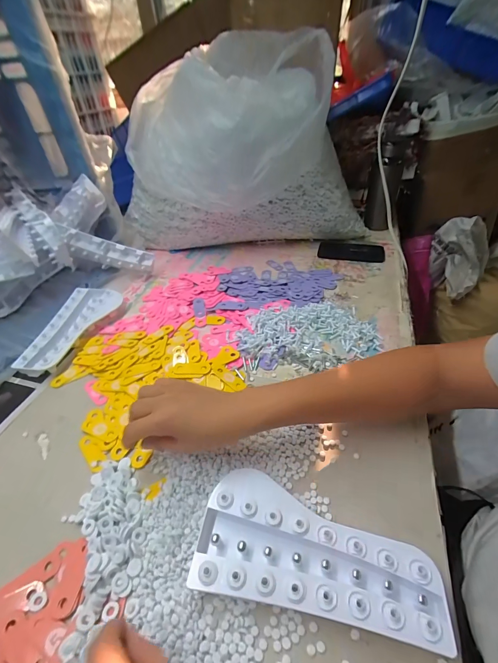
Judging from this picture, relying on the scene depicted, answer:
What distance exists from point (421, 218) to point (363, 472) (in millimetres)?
1080

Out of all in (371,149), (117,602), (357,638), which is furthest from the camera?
(371,149)

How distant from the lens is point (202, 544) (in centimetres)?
30.7

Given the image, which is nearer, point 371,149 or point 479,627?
point 479,627

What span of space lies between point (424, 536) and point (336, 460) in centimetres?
11.3

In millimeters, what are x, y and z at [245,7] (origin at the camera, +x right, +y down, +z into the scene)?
(-10, -932, 868)

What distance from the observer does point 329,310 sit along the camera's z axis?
1.939ft

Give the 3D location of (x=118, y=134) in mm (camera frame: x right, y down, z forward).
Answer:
(-548, -832, 1274)

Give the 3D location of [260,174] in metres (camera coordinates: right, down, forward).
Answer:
(0.025, -0.339, 0.649)

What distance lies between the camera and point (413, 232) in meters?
1.154

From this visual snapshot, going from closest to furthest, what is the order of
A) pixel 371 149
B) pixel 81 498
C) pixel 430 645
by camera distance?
pixel 430 645 → pixel 81 498 → pixel 371 149

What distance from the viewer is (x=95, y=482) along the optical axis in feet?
1.275

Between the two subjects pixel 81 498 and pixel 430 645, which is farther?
pixel 81 498

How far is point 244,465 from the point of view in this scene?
0.390 meters

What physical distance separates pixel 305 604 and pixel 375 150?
3.906 feet

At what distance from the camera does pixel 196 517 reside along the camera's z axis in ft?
1.148

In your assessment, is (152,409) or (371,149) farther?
(371,149)

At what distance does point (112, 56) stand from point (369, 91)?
136.0 centimetres

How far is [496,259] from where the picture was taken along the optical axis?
1192 mm

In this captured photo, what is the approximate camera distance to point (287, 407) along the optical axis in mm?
338

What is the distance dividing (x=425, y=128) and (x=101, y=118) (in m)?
1.334

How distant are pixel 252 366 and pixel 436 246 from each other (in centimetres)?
88.5

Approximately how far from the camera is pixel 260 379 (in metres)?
0.500
